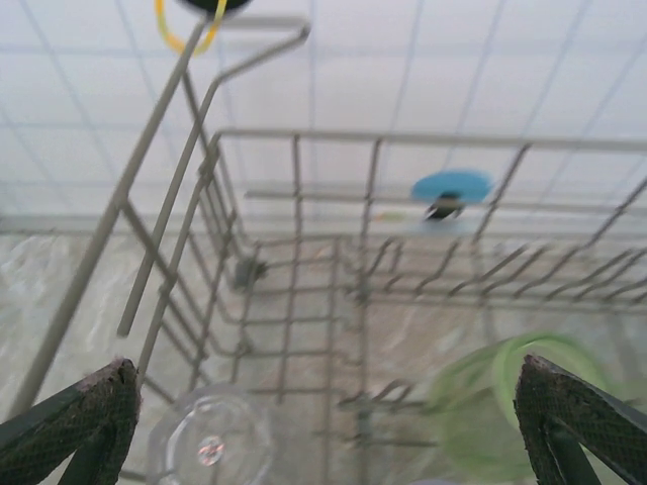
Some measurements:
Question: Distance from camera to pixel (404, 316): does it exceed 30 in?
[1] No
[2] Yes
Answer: 1

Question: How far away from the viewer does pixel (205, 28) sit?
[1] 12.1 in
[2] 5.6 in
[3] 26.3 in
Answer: 1

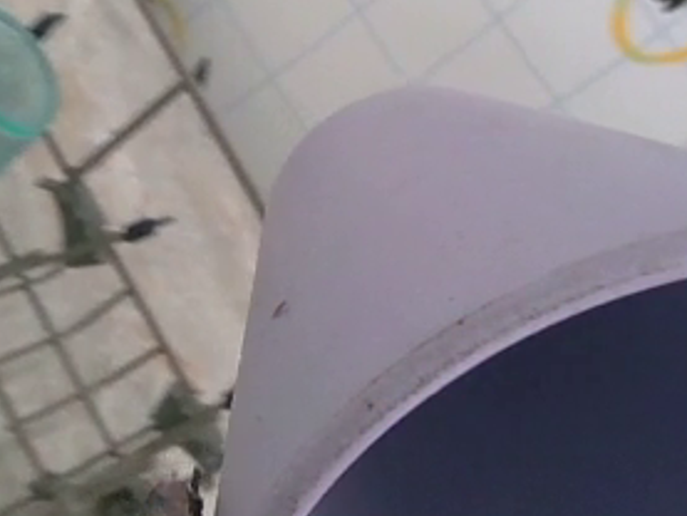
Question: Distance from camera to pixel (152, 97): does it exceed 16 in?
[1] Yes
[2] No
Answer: 1

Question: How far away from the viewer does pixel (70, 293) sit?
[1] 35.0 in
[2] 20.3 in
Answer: 2

